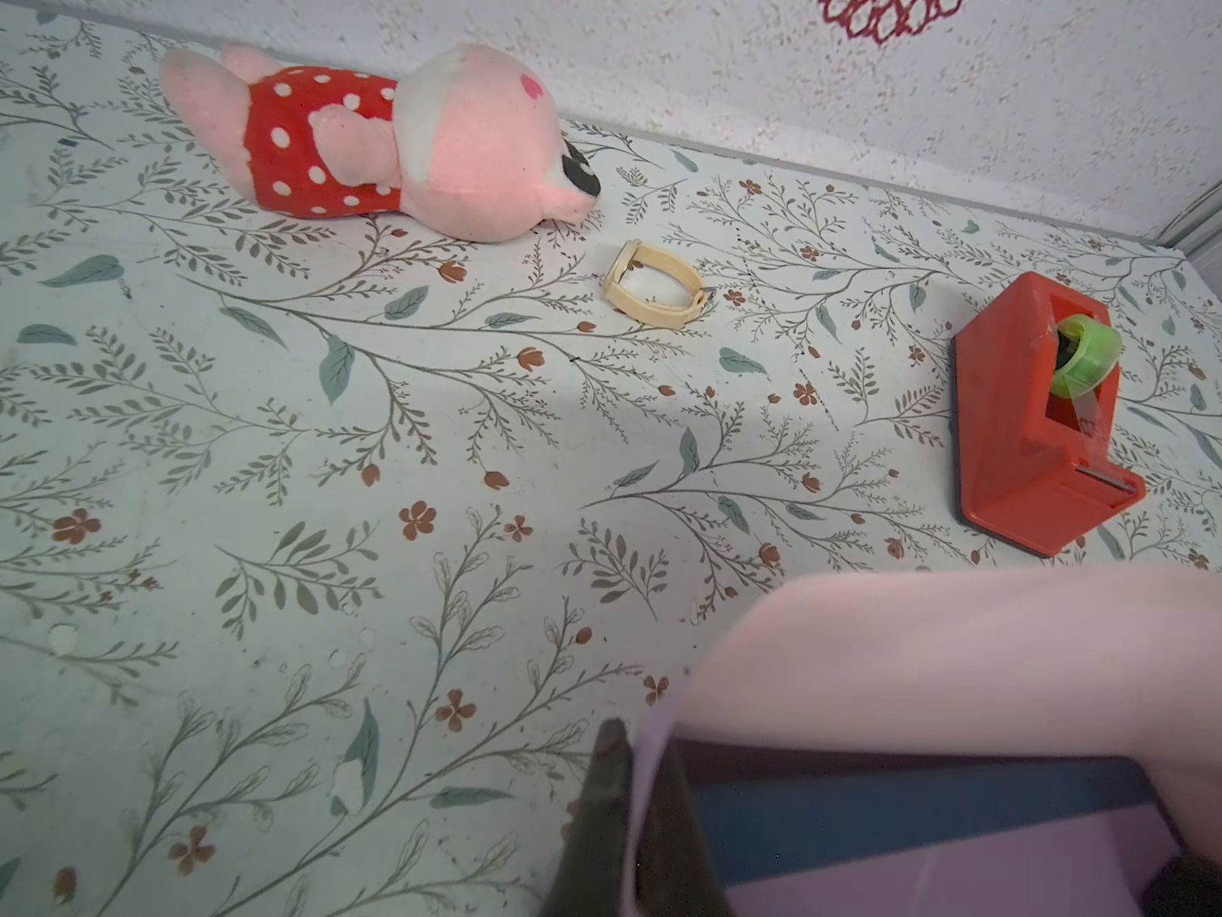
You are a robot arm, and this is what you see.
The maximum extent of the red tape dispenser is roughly 15.9 cm.
